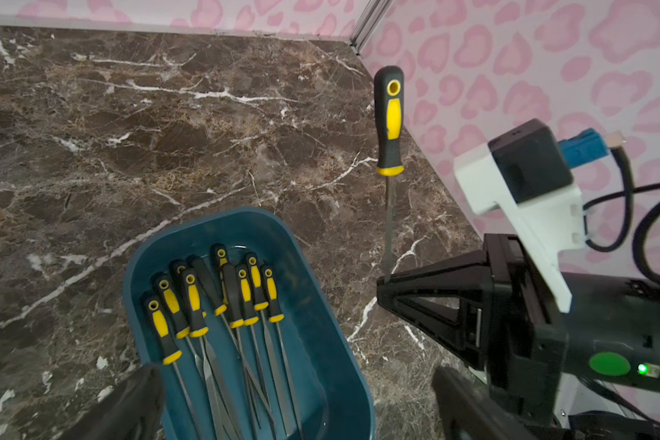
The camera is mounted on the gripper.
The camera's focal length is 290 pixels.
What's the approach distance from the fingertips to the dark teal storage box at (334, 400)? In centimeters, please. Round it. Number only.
13
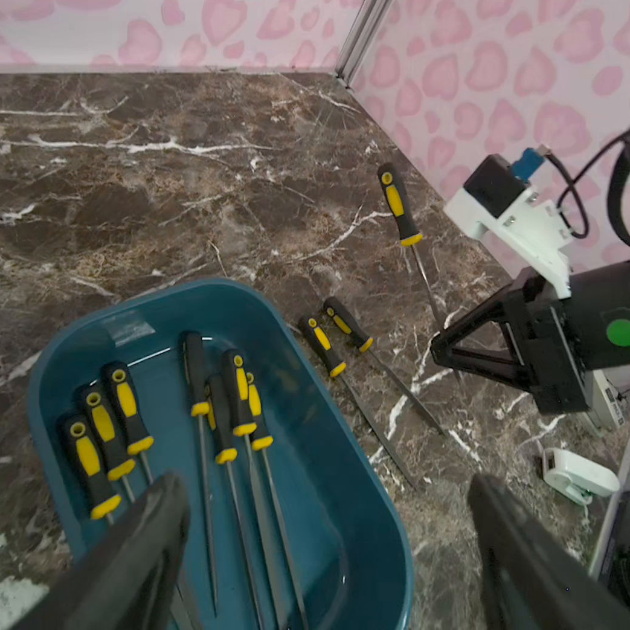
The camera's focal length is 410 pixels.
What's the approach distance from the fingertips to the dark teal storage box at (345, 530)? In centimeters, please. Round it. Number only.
12
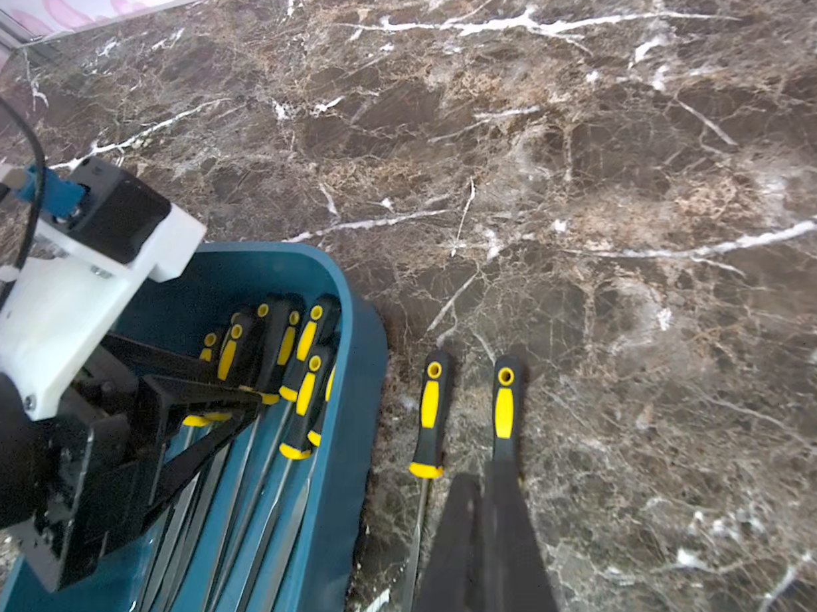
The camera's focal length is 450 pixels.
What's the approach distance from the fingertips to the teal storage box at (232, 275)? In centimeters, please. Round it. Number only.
18
